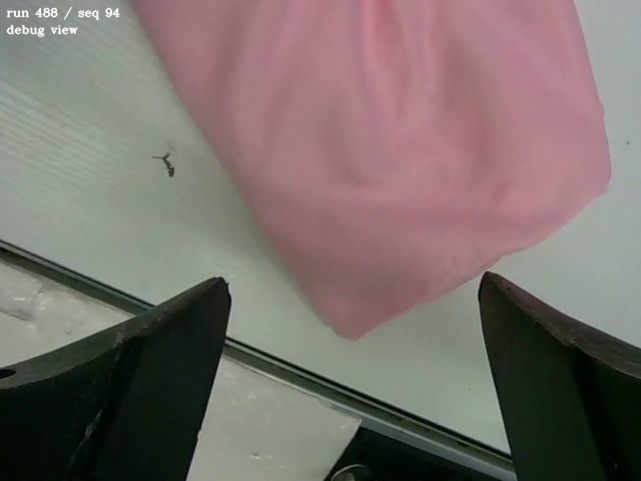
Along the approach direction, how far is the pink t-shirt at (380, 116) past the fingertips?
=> Depth-wise, along the approach, the pink t-shirt at (380, 116) lies in front of the fingers by 5.2 inches.
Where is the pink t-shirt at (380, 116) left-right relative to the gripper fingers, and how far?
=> The side offset from the fingertips to the pink t-shirt at (380, 116) works out to 0.5 inches right.
